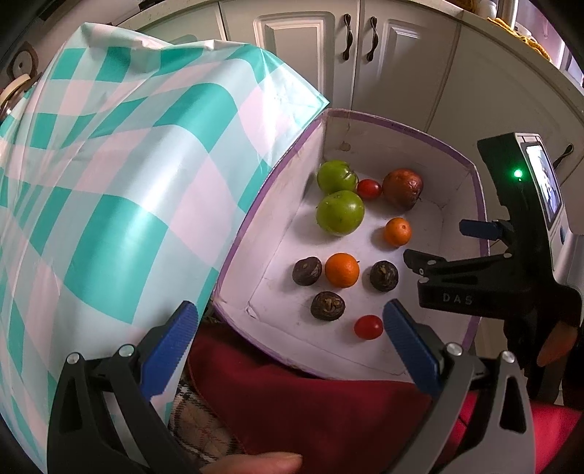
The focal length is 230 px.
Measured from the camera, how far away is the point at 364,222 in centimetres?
32.5

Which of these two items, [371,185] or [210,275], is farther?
[371,185]

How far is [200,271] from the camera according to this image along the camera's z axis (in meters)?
0.135

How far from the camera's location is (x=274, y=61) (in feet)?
0.572

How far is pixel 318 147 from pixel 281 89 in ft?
0.462

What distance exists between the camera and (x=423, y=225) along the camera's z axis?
0.318 m

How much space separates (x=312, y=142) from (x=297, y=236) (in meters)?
0.136

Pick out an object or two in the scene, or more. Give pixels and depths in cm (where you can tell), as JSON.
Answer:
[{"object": "dark red-brown fruit", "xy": [403, 188], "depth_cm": 28.7}, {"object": "red cushion", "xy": [310, 412]}]

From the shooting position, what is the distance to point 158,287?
0.323 ft

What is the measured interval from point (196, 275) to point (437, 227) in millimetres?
354

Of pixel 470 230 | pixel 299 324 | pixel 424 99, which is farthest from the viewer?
pixel 424 99

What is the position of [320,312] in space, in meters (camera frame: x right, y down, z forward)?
(0.036, 0.088, 0.261)

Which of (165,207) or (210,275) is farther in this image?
(210,275)

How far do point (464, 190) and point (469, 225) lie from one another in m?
0.123

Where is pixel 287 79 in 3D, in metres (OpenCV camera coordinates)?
(-0.003, -0.164, 0.187)

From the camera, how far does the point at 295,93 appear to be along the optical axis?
198 millimetres

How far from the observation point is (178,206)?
113mm

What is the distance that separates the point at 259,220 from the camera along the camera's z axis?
0.718 ft
